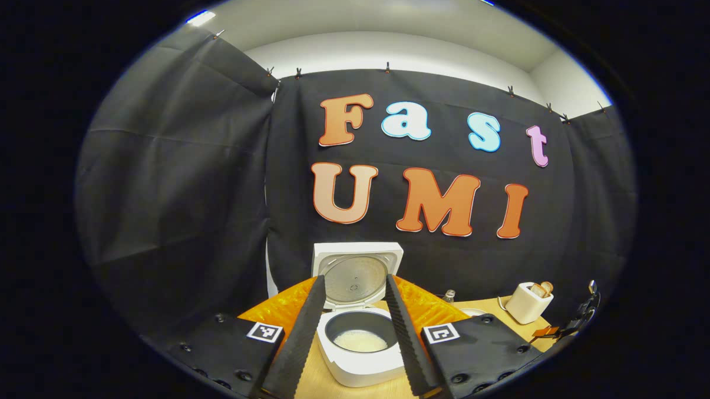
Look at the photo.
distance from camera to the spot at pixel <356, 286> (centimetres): 46
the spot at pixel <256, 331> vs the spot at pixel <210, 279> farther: spot at pixel <210, 279>
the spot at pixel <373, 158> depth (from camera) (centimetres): 84
